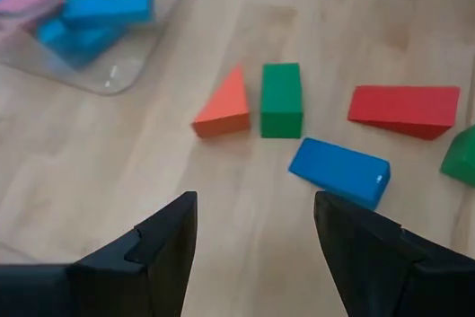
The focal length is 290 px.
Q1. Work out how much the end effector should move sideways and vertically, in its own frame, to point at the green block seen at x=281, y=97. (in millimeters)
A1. right: 29 millimeters; up: 25 millimeters

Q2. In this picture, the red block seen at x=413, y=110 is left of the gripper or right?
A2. right

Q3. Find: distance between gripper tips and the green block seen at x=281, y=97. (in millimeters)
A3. approximately 123 millimeters

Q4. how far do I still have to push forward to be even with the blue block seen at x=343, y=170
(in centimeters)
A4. approximately 8.2 centimeters

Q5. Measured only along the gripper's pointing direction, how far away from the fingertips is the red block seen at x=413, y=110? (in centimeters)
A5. approximately 9.8 centimeters

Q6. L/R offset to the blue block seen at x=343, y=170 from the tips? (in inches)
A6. right: 2.6 inches

